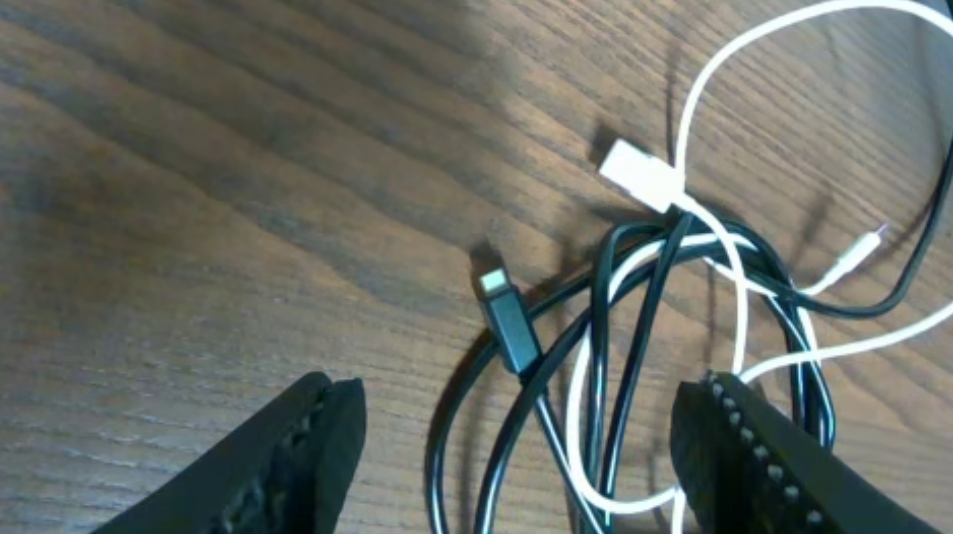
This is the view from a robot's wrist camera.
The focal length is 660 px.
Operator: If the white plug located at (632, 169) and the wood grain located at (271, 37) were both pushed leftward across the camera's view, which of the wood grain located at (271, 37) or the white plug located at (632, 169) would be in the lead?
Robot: the wood grain
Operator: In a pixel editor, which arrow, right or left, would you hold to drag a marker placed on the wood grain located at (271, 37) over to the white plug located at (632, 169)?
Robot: right
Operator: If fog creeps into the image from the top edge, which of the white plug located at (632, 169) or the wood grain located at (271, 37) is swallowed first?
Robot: the wood grain
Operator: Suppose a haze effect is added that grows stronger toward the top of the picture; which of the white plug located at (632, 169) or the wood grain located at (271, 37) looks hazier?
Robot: the wood grain
